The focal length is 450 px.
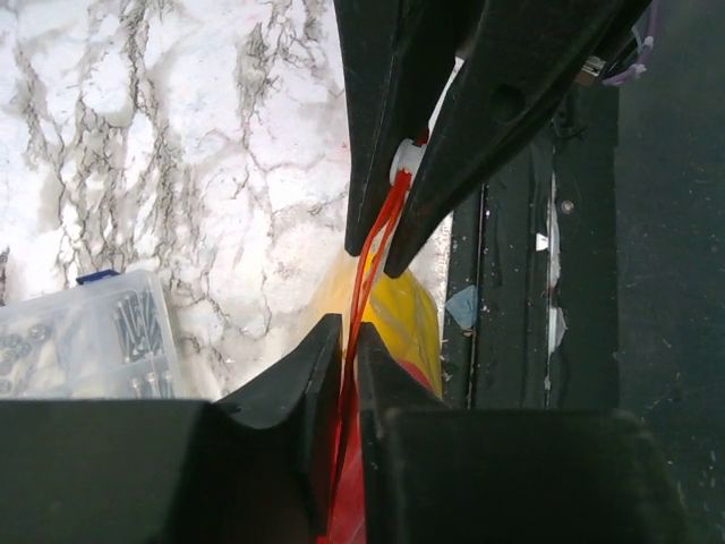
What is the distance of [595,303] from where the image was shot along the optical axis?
1.282 feet

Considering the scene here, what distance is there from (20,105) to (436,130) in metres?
0.455

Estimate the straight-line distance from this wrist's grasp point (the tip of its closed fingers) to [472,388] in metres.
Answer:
0.254

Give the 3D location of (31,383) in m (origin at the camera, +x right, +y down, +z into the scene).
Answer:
(-0.264, 0.084, 0.346)

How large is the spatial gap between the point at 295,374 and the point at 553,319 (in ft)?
1.121

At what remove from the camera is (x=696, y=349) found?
38.7 centimetres

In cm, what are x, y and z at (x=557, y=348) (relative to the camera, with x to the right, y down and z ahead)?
(16.5, 6.1, 38.0)

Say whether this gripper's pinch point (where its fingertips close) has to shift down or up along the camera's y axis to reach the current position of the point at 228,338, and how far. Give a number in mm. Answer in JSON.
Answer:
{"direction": "down", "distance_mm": 32}

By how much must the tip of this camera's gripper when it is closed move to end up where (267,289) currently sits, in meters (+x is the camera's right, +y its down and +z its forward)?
(-0.077, -0.008, 0.228)

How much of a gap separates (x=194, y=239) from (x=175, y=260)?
2.4cm

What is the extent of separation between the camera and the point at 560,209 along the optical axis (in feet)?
1.339

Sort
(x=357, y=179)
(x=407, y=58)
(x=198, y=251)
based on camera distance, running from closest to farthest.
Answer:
(x=407, y=58) < (x=357, y=179) < (x=198, y=251)

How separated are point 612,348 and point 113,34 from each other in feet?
1.789

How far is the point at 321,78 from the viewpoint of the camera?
16.70 inches

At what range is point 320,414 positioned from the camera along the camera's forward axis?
82mm

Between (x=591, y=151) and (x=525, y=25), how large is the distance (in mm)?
395

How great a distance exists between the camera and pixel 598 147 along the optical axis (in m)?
0.423

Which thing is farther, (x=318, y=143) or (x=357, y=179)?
(x=318, y=143)

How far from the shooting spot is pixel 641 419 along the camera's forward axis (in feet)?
1.212

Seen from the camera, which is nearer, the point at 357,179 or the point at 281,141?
the point at 357,179

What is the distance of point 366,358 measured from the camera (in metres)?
0.106

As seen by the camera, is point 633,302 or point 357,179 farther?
point 633,302

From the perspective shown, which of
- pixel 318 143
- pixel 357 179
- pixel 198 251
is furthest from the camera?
pixel 318 143

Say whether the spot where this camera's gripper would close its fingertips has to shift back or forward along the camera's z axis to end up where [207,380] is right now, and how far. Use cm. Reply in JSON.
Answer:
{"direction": "forward", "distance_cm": 21.0}

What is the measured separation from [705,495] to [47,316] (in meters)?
0.560

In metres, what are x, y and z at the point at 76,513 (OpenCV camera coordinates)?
(-0.019, 0.015, 0.028)

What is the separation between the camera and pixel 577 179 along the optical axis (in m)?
0.415
